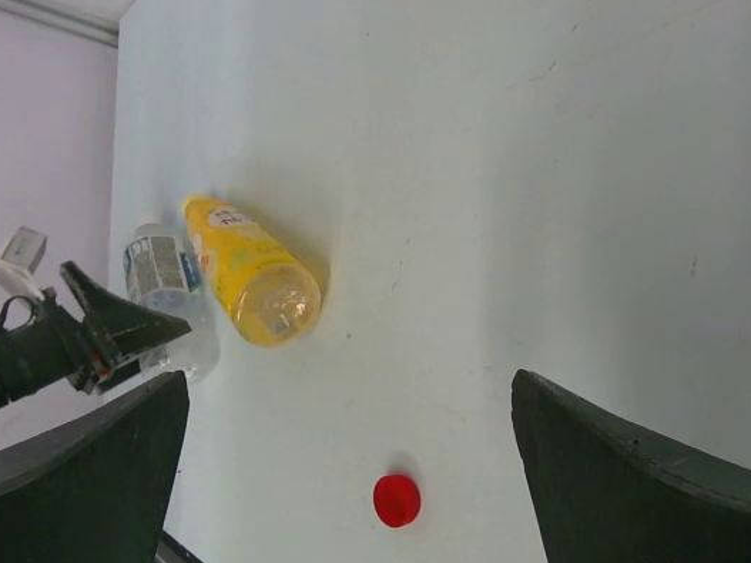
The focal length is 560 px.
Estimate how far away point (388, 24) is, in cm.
37.9
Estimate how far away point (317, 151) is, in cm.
44.0
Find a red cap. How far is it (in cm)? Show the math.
Location: (398, 500)
Opposite edges: (397, 475), (397, 526)
Size in pixels = 526 - 475 = 51 px
Real size ≈ 3.1 cm
Distance from the camera = focal length * real size / size in pixels = 560 * 3.1 / 51 = 34.0 cm
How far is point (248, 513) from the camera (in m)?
0.509
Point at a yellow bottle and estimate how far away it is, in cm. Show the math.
Location: (268, 294)
Opposite edges: (212, 286), (278, 242)
Size in pixels = sqrt((278 - 212)^2 + (286 - 242)^2) = 79 px
Real size ≈ 6.0 cm
Distance from the camera = focal length * real size / size in pixels = 560 * 6.0 / 79 = 42.5 cm
